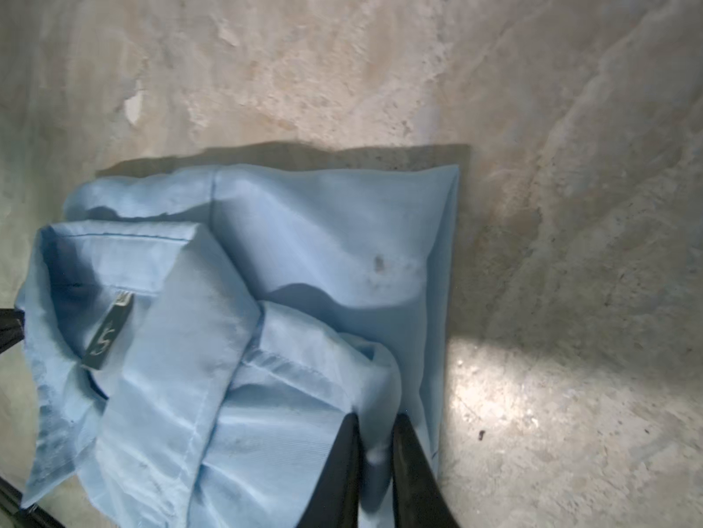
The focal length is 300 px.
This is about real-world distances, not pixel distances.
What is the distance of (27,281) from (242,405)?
163 mm

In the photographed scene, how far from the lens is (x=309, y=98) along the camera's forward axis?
0.132m

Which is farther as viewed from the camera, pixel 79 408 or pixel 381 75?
pixel 79 408

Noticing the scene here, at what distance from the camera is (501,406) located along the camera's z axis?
0.115 meters

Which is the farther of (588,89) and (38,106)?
(38,106)

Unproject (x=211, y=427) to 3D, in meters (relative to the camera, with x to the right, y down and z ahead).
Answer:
(-0.056, 0.062, 0.126)

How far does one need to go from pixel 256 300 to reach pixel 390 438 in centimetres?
7.2

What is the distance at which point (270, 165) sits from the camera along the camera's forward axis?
0.148 meters

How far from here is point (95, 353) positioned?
0.166 metres

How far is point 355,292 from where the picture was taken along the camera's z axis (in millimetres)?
104

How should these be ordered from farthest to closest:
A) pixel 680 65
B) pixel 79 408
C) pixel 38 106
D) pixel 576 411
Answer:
pixel 38 106
pixel 79 408
pixel 576 411
pixel 680 65

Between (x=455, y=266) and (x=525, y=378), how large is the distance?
4.7cm

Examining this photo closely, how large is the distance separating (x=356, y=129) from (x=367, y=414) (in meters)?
0.101

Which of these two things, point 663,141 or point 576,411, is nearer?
point 663,141

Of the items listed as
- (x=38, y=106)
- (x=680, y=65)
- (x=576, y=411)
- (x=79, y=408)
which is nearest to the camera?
(x=680, y=65)

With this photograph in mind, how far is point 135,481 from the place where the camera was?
147mm

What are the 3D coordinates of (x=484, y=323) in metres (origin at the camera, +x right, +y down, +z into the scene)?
(0.053, 0.022, 0.113)

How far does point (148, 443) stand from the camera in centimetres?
14.1

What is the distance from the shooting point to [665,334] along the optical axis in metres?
0.087

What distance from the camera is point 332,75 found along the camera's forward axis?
0.125 meters

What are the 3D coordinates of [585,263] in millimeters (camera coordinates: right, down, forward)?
(79, 0, 94)

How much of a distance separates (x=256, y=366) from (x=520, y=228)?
0.109 meters

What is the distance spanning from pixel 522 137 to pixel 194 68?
0.164m
